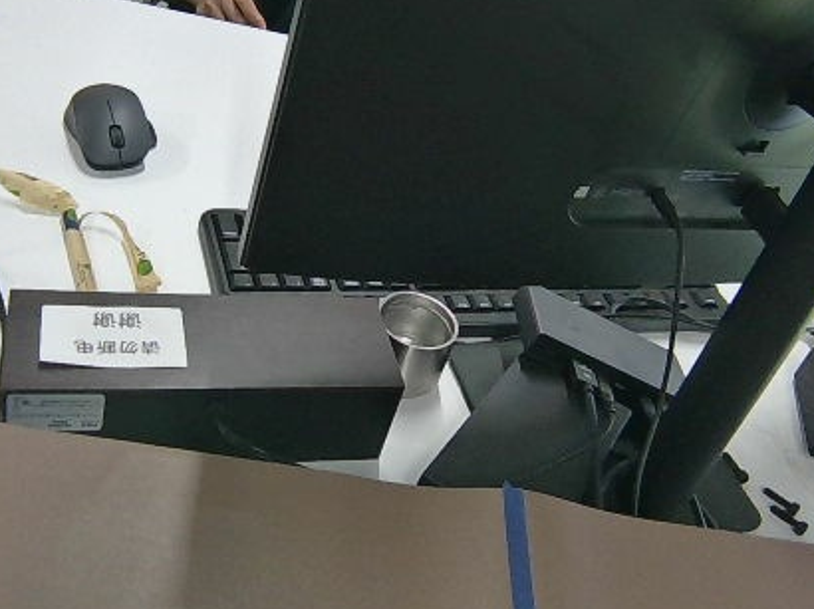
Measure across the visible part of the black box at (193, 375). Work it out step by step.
Actual span: about 22.4 cm
Opposite edges: (1, 373), (400, 379)
Apparent span = sqrt((400 - 1)^2 + (379 - 373)^2) = 399 px
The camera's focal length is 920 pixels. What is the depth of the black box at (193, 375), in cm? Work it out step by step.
Depth = focal length * actual span / apparent span = 920 * 22.4 / 399 = 51.6 cm
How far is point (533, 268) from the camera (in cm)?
53.6
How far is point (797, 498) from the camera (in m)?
0.649
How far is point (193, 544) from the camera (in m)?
0.393
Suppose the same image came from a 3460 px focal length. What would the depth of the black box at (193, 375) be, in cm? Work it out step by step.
Depth = focal length * actual span / apparent span = 3460 * 22.4 / 399 = 194.2 cm
